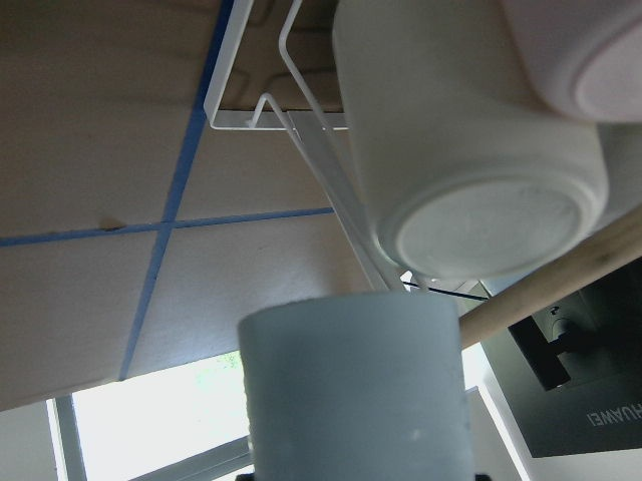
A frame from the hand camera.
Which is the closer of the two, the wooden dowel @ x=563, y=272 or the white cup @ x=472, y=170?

The white cup.

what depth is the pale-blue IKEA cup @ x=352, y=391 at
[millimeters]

98mm.

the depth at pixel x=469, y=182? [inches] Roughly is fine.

4in.

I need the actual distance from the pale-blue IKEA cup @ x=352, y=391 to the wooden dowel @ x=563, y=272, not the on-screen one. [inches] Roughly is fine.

4in.

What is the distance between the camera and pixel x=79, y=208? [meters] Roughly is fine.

0.30m.

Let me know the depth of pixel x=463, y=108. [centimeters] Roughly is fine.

10cm.

